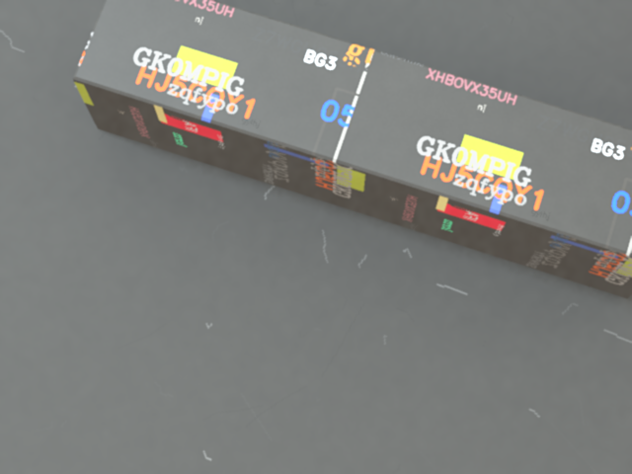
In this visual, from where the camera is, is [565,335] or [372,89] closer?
[372,89]

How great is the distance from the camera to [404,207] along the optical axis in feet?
1.349

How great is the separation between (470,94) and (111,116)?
11.6 centimetres

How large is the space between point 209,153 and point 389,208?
0.061 metres

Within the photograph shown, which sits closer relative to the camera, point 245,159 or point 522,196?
point 522,196

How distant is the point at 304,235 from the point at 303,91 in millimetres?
57

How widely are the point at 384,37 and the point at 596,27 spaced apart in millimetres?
73

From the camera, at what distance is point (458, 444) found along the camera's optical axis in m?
0.415

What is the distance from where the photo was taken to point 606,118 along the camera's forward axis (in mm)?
442

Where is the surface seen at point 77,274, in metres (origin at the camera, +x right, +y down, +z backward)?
(-0.078, 0.012, -0.430)

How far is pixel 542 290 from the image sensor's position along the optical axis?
16.82 inches

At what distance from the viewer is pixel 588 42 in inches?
17.68

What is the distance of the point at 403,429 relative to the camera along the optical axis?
416mm

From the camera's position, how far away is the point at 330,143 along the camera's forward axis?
391 mm

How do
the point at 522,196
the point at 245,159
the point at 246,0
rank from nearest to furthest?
1. the point at 522,196
2. the point at 245,159
3. the point at 246,0

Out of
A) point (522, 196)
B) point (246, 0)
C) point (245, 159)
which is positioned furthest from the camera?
point (246, 0)

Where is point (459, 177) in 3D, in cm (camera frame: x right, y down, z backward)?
(4.2, -1.8, -38.8)

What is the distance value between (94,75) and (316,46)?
0.068 metres

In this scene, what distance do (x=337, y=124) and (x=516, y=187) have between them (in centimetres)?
5.6

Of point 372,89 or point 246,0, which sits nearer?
point 372,89

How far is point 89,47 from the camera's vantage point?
1.310 ft

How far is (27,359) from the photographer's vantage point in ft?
1.387

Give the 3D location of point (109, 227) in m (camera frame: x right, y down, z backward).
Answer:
(-0.068, -0.003, -0.434)
